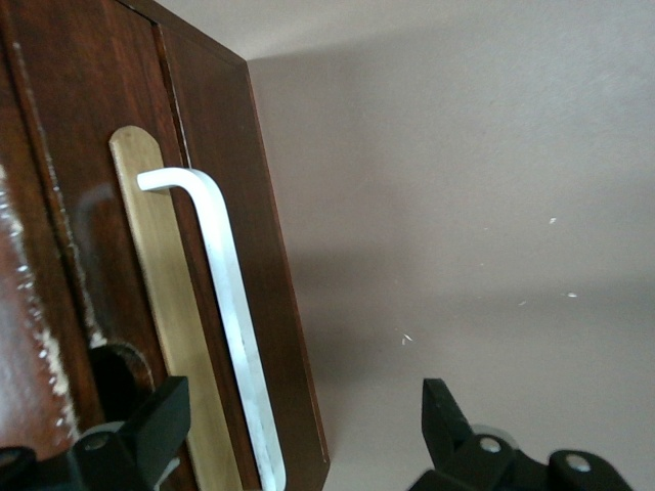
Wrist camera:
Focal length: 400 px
> Depth comparison between the spot at pixel (153, 46) and the spot at pixel (20, 39): which is farther?
Looks like the spot at pixel (153, 46).
> Depth comparison between the spot at pixel (585, 192) and the spot at pixel (159, 254): which is farther?
Looks like the spot at pixel (585, 192).
> Depth comparison between the spot at pixel (106, 58) and the spot at pixel (486, 362): which is farther?
Looks like the spot at pixel (486, 362).
> How much distance separates the camera from the spot at pixel (226, 51)? Give it in cm.
Estimated at 27.7 cm.
